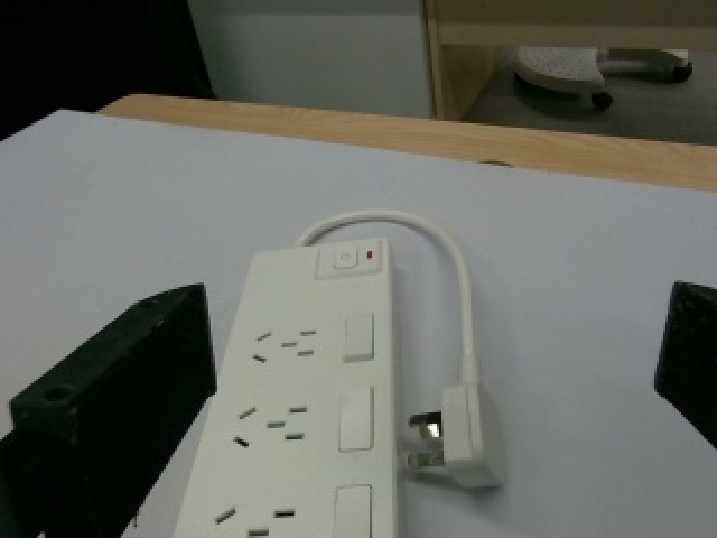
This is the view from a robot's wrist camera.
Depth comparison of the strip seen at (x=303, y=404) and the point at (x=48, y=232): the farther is the point at (x=48, y=232).
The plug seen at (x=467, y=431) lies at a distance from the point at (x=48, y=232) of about 389 mm.
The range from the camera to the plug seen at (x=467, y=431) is 182 mm.
